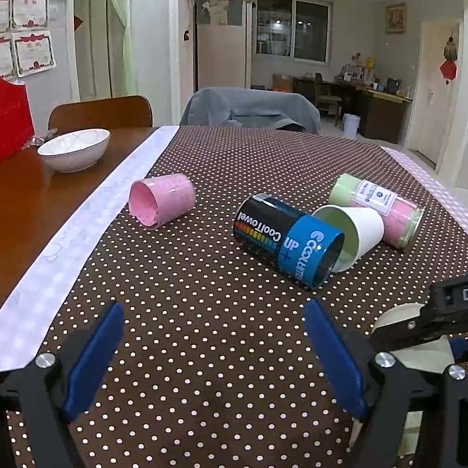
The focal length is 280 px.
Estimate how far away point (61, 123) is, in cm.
90.7
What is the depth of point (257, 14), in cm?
368.7
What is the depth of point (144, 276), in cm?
28.9
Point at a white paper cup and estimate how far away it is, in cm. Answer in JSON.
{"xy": [351, 234], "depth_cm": 26.7}
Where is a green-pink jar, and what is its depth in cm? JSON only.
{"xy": [376, 207], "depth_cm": 31.8}
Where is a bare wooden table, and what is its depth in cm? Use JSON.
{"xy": [7, 221], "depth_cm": 37.5}
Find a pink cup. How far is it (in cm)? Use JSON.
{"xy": [161, 200], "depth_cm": 33.2}
